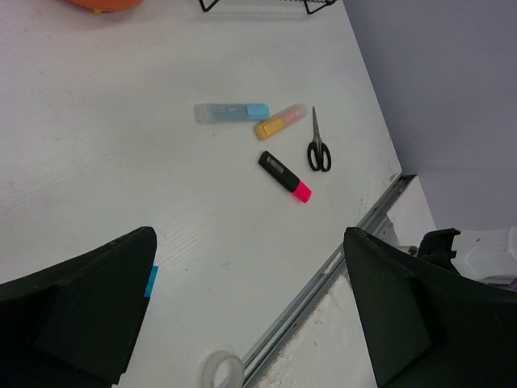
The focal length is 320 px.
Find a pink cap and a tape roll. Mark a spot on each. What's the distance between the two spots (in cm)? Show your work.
Pink cap: at (302, 193), depth: about 49.0 cm
Tape roll: at (224, 364), depth: about 37.7 cm
Offset in the image plane: about 23.3 cm
Depth offset = 49.0 - 37.7 = 11.3 cm
Straight-line distance = sqrt(offset in the image plane^2 + depth offset^2) = sqrt(23.3^2 + 11.3^2) = 25.9 cm
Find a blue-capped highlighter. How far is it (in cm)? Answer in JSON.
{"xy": [208, 113], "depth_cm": 39.7}
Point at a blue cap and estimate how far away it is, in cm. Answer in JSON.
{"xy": [257, 112], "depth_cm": 44.4}
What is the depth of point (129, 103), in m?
0.341
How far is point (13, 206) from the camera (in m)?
0.267
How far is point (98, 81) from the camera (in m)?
0.323
